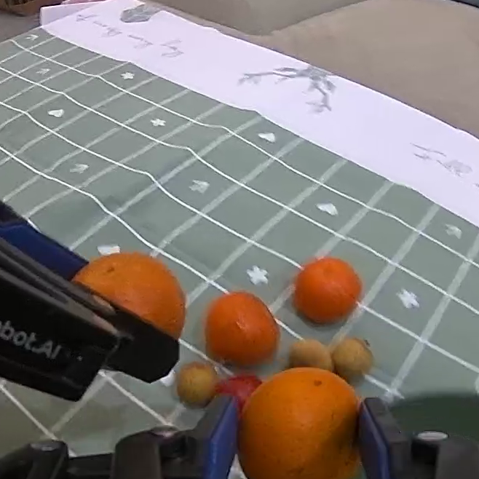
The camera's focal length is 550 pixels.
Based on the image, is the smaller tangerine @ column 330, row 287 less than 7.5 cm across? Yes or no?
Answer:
Yes
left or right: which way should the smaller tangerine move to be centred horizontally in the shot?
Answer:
left
